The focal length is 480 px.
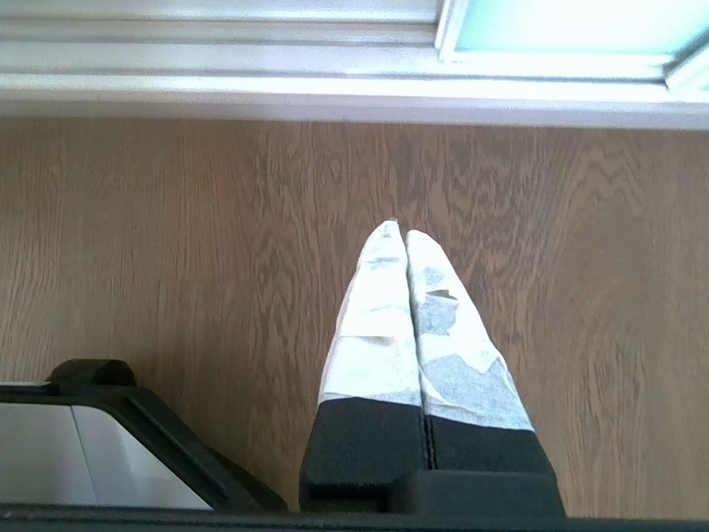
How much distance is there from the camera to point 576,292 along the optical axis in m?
0.618

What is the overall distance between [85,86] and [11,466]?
43.5cm

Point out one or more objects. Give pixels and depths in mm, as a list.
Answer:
- aqua door (584, 26): 484 mm

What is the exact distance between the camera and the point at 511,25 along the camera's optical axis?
0.487m

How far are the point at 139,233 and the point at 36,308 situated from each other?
0.171m

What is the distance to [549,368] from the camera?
61.5cm

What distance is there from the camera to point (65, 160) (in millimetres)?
644

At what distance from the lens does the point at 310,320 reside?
62.5cm

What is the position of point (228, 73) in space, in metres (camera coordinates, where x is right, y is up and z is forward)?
(-0.153, 0.234, 0.576)

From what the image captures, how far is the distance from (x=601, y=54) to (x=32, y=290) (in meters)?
0.771

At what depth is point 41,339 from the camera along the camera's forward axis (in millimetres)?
632

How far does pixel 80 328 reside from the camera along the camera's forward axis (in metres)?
0.632

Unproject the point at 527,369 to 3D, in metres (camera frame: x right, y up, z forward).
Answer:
(0.226, -0.134, 0.616)

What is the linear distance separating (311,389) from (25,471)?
0.324m

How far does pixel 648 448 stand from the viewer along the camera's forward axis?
614mm
